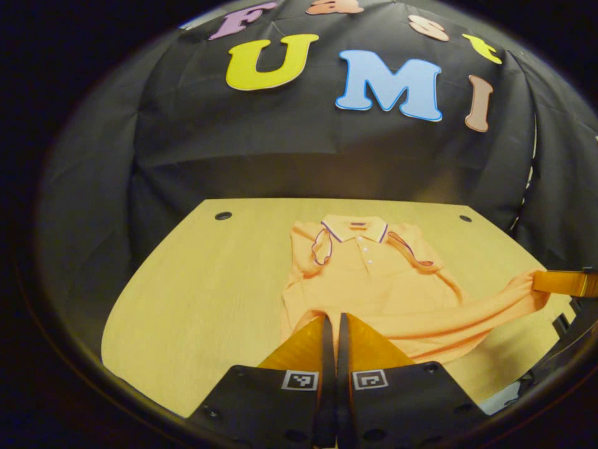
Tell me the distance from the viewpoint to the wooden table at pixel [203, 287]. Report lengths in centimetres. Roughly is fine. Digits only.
34
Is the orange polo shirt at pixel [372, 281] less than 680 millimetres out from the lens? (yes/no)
Yes.
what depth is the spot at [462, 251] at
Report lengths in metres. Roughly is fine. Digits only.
0.40
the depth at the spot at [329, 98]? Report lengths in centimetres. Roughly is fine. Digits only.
55
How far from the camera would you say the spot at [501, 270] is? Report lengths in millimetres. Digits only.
299
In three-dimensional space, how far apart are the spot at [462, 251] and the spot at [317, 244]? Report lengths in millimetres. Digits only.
397
